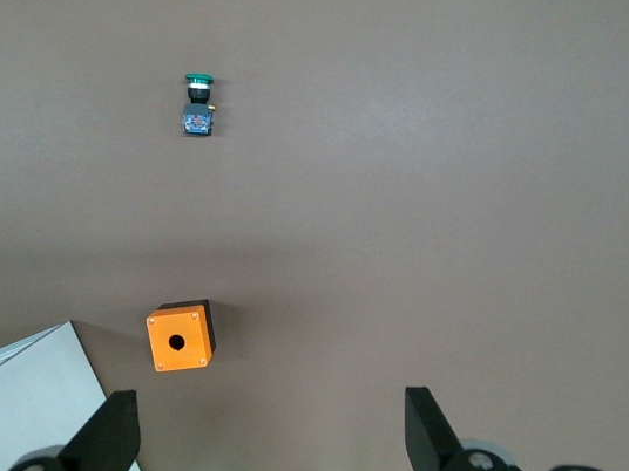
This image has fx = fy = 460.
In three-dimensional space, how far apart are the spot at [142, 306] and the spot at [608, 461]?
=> 0.751 m
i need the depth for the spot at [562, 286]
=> 0.669 m
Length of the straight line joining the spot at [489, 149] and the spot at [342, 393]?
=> 0.417 m
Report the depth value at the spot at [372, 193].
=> 0.648 m
